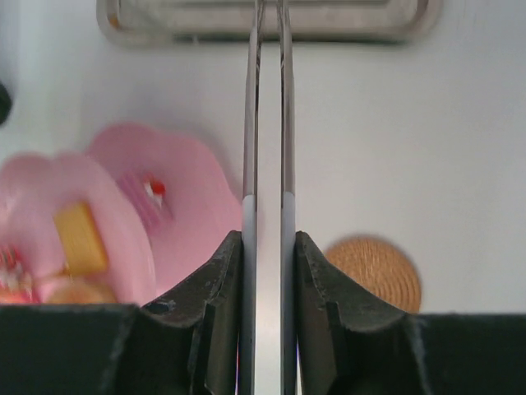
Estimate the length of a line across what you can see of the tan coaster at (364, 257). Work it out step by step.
Physical span ≈ 8.4 cm
Opposite edges: (341, 241), (420, 294)
Span in pixels = √((420 - 341)² + (294 - 241)²) = 95 px
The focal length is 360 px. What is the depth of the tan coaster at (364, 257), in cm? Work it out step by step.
Distance = focal length · physical span / span in pixels = 360 · 8.4 / 95 = 31.8 cm
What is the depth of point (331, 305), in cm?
7.5
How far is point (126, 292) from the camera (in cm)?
27.4
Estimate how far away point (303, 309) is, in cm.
10.3
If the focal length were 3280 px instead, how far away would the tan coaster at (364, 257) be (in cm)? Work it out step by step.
Distance = focal length · physical span / span in pixels = 3280 · 8.4 / 95 = 290.0 cm
